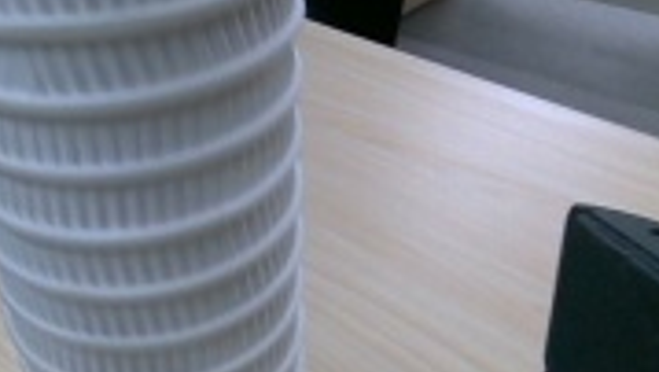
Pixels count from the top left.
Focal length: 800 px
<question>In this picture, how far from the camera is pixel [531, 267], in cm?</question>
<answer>roughly 42.6 centimeters</answer>
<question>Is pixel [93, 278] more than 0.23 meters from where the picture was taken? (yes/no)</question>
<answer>no</answer>
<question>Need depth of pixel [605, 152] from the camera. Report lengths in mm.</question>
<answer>roughly 512 millimeters</answer>
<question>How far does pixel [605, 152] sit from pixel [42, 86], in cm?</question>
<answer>roughly 42.9 centimeters</answer>
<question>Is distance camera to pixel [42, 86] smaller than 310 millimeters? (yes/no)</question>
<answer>yes</answer>
